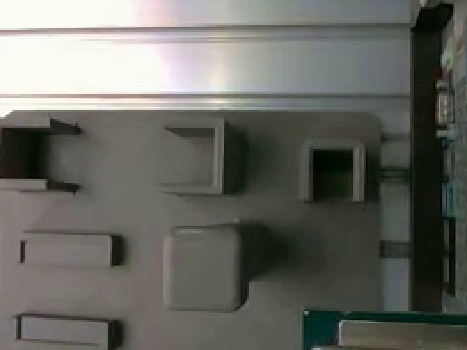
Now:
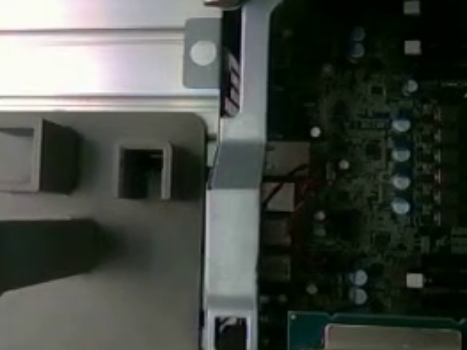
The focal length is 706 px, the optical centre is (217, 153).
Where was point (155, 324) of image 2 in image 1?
hidden
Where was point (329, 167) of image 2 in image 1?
out of view
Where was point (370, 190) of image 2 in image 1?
out of view
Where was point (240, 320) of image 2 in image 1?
out of view
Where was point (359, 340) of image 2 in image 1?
on the gripper
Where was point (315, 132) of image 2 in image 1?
out of view
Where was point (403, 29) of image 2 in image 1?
out of view
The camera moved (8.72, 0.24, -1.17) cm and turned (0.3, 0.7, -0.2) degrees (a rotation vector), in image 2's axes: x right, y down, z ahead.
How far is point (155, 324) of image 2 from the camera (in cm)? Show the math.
Same point in image 1: hidden, so can't triangulate
Estimated depth ≈ 37.2 cm
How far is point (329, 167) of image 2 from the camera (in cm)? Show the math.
Same point in image 1: out of view, so can't triangulate
Estimated depth ≈ 35.2 cm
